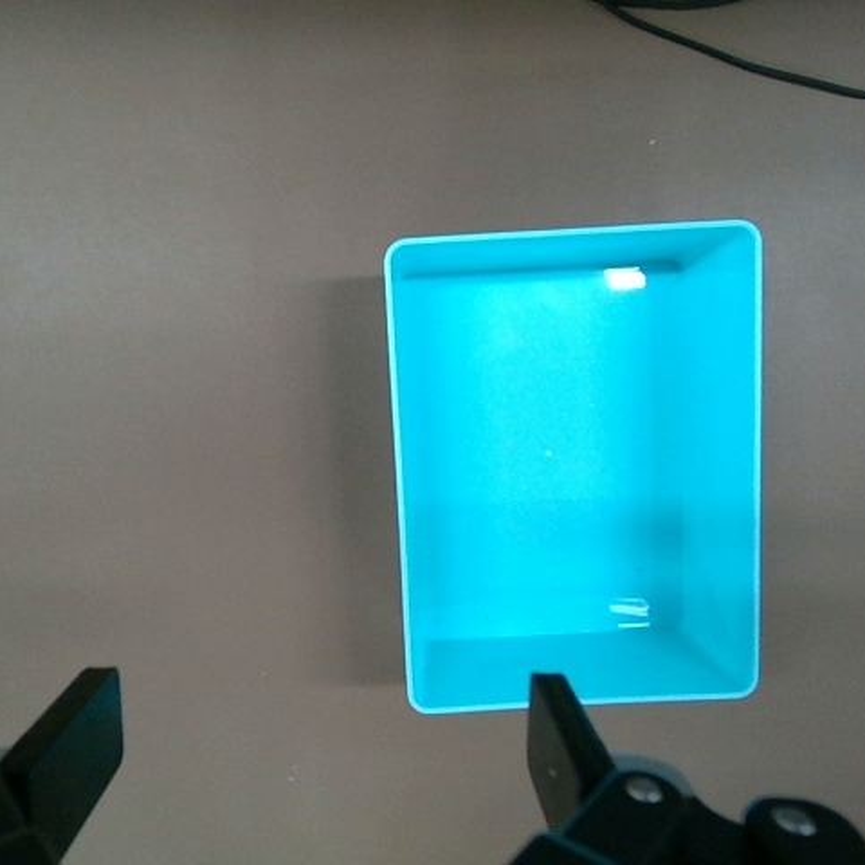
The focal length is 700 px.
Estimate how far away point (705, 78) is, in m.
0.518
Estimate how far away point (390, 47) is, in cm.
52.1
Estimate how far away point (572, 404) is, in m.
0.545
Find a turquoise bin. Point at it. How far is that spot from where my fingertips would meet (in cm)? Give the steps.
Where the fingertips would meet: at (331, 689), depth ~ 16.4 cm
Turquoise bin: at (575, 368), depth ~ 54.2 cm
Forward = object depth - fingertip depth = 54.2 - 16.4 = 37.8 cm
Right of the fingertips ~ 16.5 cm
Down from the fingertips ~ -11.2 cm
Straight-line distance = sqrt(forward**2 + right**2 + down**2) = sqrt(37.8**2 + 16.5**2 + (-11.2)**2) = 42.7 cm
